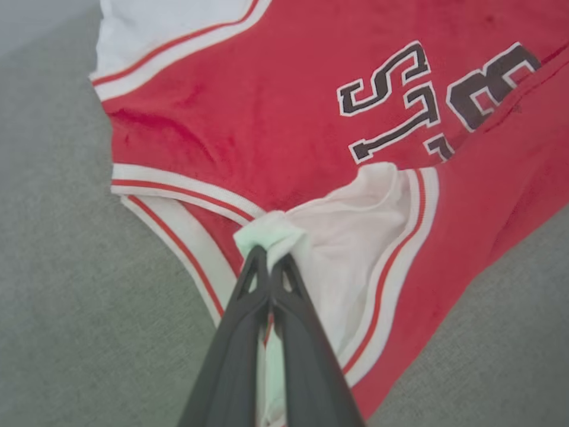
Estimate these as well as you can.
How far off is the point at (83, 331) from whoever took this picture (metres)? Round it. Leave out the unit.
0.19
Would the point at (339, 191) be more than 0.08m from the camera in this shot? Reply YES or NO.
YES.
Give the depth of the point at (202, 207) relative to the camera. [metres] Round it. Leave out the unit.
0.18
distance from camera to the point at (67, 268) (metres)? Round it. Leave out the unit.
0.20
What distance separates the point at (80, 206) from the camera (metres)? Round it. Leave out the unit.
0.21
